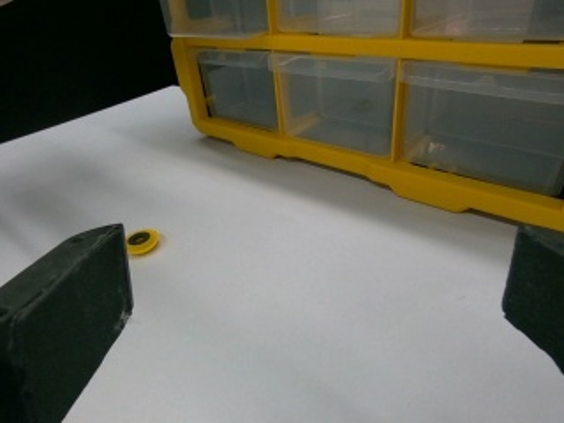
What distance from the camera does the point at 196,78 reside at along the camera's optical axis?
0.431m

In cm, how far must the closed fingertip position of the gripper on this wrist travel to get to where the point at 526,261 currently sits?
5.4

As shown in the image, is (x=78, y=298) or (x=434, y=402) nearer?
(x=78, y=298)

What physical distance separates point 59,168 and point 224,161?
199 millimetres

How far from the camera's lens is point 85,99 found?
1.102 meters

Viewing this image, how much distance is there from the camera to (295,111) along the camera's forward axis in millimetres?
364

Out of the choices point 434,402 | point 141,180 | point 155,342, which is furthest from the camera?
point 141,180

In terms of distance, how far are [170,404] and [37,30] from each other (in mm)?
1110

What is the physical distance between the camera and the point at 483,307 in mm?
209

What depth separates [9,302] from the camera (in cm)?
5.8

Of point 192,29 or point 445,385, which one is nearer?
point 445,385

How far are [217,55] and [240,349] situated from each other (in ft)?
0.970

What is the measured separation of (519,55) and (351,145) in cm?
14.3

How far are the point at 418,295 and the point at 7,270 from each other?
29.2cm

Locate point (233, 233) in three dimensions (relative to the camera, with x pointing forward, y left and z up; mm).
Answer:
(294, 37, -17)

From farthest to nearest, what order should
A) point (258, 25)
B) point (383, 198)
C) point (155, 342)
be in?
point (258, 25)
point (383, 198)
point (155, 342)

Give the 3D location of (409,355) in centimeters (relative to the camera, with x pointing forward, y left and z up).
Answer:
(19.0, -6.3, -7.1)

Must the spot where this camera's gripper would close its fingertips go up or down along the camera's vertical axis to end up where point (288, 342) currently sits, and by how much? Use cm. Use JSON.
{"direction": "down", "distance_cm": 6.3}

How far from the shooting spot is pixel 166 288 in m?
0.251

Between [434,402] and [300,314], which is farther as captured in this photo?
[300,314]

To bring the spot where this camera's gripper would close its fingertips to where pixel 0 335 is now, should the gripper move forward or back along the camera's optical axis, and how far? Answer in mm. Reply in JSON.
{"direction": "back", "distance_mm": 59}

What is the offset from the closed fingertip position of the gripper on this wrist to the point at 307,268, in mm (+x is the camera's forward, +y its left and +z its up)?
(140, -8, -31)

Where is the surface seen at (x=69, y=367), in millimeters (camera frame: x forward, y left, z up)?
(67, 37, -27)

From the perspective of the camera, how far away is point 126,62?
47.33 inches

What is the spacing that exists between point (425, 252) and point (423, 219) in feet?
0.129

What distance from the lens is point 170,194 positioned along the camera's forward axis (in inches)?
14.09

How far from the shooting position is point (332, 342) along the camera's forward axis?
0.201 metres
